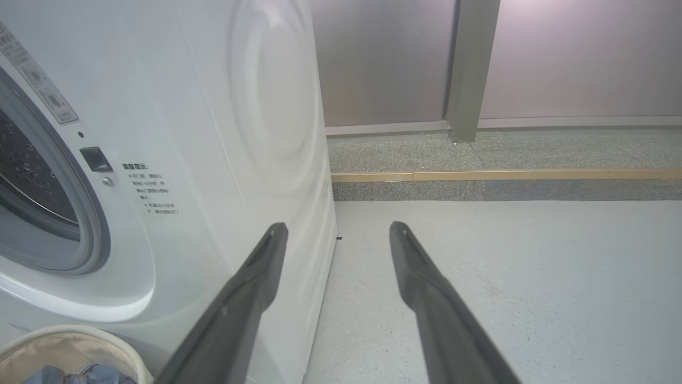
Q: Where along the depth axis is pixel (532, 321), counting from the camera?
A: ~0.529 metres
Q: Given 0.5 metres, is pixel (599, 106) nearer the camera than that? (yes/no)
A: no
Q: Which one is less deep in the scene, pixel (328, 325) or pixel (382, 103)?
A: pixel (328, 325)
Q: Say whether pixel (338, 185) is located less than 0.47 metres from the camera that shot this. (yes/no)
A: no
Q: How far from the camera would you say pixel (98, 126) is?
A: ~0.180 metres
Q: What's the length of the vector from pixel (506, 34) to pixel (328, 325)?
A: ~1.106 metres
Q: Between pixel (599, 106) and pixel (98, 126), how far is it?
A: ~1.474 metres
